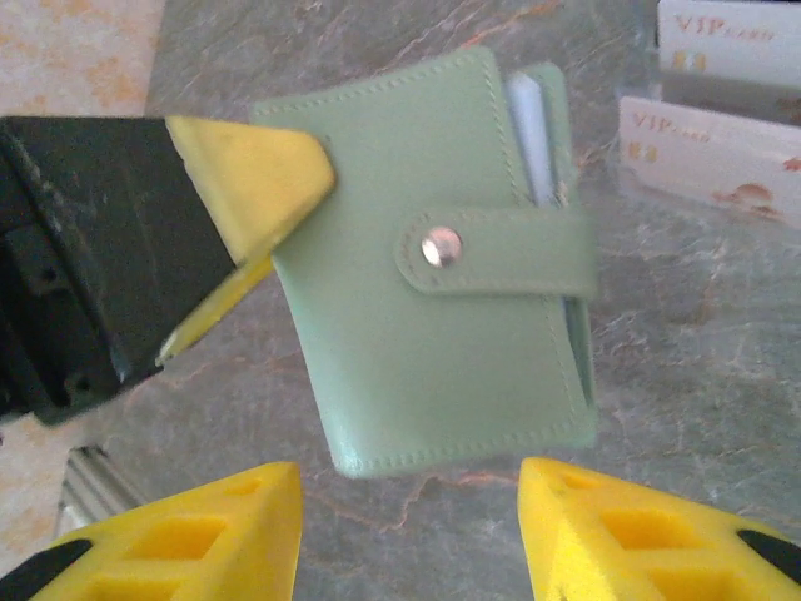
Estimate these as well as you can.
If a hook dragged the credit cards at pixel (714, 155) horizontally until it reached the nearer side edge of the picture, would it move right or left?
Right
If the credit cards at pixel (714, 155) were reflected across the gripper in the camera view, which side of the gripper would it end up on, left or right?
Left
